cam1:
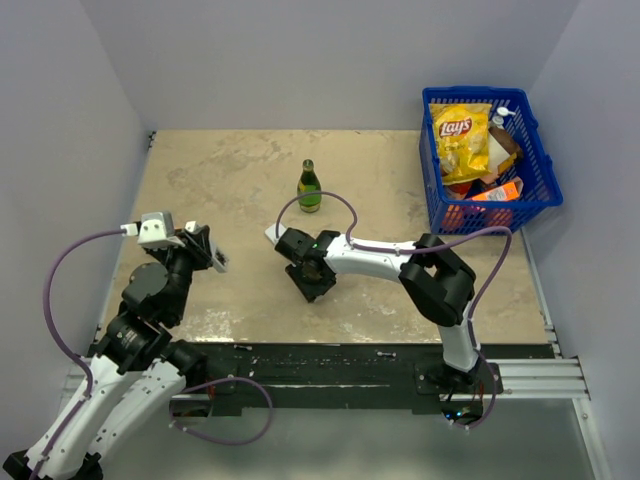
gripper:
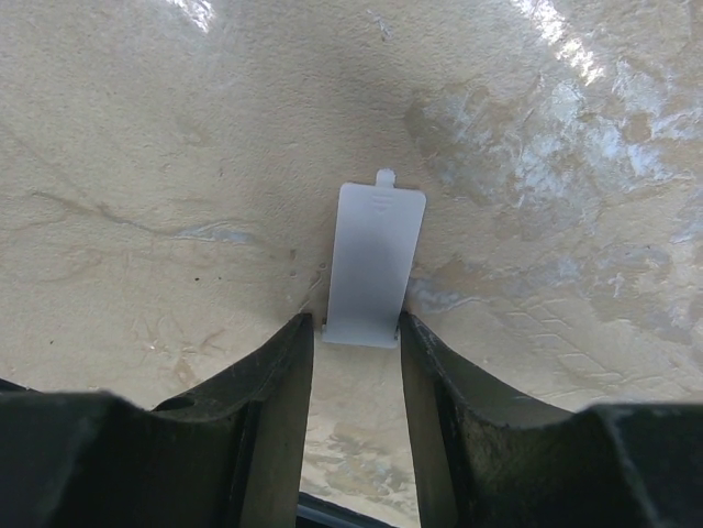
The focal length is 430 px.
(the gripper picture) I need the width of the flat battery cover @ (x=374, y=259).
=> around 1.0 in
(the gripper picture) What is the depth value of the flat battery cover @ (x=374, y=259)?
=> around 5.3 in
